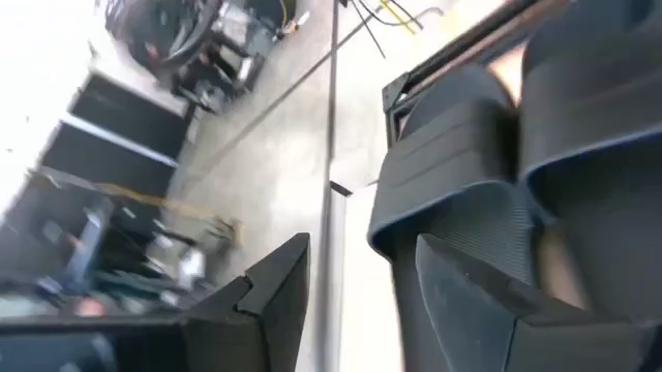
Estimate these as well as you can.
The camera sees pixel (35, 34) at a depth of 320.9 centimetres.
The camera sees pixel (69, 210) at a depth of 263.5 centimetres.
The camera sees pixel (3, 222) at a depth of 237.4 centimetres.
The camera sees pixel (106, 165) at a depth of 351.8 centimetres.
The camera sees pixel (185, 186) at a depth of 429.6 centimetres.
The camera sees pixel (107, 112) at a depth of 361.6 centimetres.
